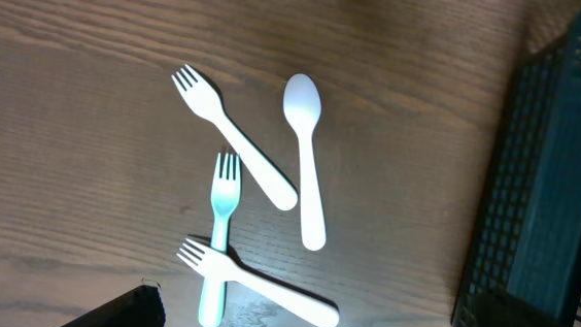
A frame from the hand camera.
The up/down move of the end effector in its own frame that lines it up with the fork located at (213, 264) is 12.3 centimeters down.
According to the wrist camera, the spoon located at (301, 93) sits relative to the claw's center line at 1.5 centimeters up.
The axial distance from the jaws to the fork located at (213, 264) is 16.8 centimeters.
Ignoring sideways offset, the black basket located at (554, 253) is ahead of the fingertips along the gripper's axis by 18.7 centimeters.
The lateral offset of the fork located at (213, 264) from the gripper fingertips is 9.0 centimeters left.
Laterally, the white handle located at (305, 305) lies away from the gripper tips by 0.7 centimeters left.
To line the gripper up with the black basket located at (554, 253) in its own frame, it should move 23.1 centimeters right and 12.5 centimeters down.
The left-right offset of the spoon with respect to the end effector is 1.1 centimeters left.
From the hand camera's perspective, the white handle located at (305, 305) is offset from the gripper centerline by 16.5 centimeters down.
